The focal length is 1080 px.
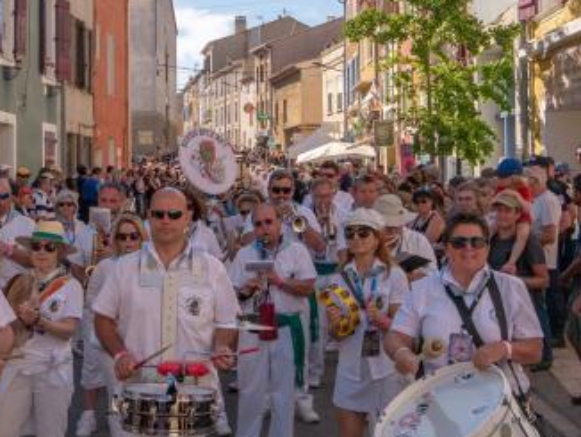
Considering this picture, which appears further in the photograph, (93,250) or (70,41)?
(70,41)

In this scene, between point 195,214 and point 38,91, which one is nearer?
point 195,214

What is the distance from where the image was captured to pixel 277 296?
7.54 meters

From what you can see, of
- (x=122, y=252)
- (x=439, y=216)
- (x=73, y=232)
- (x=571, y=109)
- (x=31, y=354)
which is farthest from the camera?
(x=571, y=109)

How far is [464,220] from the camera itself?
4.97 metres

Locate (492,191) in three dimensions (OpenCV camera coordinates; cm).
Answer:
(207, -28, 1111)

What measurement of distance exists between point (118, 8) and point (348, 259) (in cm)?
2955

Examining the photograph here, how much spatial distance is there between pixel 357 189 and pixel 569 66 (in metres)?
7.31

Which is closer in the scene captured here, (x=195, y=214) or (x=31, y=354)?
(x=31, y=354)

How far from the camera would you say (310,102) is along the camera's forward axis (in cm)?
6913

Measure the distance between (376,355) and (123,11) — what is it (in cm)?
3209

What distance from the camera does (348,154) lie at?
98.8 feet

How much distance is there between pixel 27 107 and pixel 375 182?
14.2 meters

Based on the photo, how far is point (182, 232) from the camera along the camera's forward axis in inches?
206

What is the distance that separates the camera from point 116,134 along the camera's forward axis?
3530cm

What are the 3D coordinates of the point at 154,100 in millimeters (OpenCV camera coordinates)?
(-7460, -6434, 58802)

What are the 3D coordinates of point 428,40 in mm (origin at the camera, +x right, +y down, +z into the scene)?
(2476, -3197, 19323)

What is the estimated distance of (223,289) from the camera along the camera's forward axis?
17.3 ft

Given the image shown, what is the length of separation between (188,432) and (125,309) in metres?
0.70

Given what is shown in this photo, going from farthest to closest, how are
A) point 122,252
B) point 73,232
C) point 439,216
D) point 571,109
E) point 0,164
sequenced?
point 0,164 → point 571,109 → point 439,216 → point 73,232 → point 122,252

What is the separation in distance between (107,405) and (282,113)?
66.7 meters

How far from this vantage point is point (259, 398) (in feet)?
24.0

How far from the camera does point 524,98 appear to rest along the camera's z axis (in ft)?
61.8
